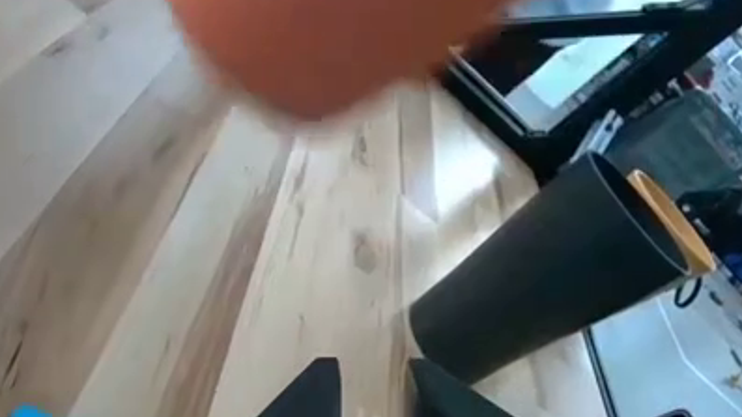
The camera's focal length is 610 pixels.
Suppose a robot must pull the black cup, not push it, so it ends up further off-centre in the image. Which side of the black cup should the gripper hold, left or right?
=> right
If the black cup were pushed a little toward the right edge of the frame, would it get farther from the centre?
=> yes
